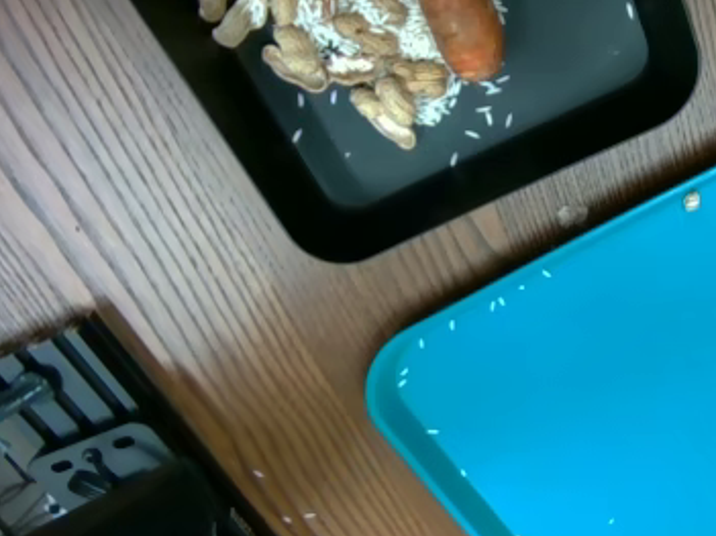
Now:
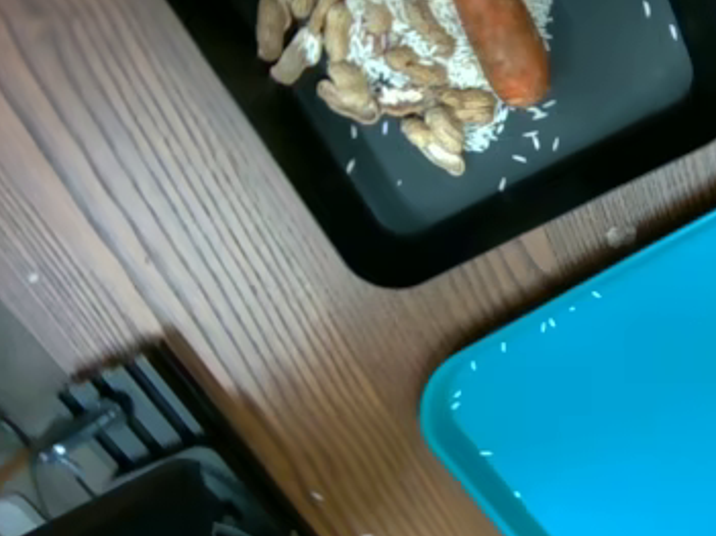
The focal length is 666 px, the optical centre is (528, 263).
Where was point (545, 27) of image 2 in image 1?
[501, 0]
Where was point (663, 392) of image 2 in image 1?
[611, 372]
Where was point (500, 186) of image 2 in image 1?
[452, 161]
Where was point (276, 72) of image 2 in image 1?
[218, 34]
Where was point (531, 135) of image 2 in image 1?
[484, 110]
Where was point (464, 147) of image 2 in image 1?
[415, 120]
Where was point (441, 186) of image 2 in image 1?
[391, 159]
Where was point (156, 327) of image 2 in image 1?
[87, 298]
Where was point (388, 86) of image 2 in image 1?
[337, 54]
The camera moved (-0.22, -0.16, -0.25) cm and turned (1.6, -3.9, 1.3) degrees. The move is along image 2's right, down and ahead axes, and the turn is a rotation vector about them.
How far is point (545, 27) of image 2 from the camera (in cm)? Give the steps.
In image 1: (501, 0)
Lens distortion: small
Corrected for the turn = (501, 0) rotated by (-1.6, 3.9, -1.3) degrees = (541, 22)
Parallax in y = 22 − 27 = -5 px, too small to triangulate
Estimated depth ≈ 28.8 cm
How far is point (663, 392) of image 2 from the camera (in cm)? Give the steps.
In image 1: (611, 372)
Lens distortion: small
Corrected for the turn = (611, 372) rotated by (-1.6, 3.9, -1.3) degrees = (661, 390)
Parallax in x = 661 − 663 = -2 px, too small to triangulate
Estimated depth ≈ 37.2 cm
